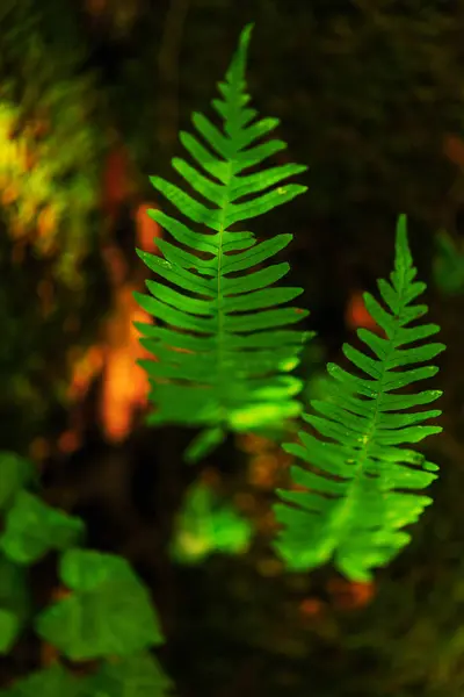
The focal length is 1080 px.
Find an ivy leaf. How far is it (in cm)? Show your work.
Pixel: (100, 610)
Edges: (59, 601), (160, 630)
Span in pixels = √((160 − 59)² + (630 − 601)²) = 105 px
Physical span ≈ 4.4 cm
Depth = focal length × physical span / span in pixels = 1080 × 4.4 / 105 = 45.3 cm
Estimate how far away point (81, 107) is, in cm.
47.3
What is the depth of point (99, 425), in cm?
53.9
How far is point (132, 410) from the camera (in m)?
0.534
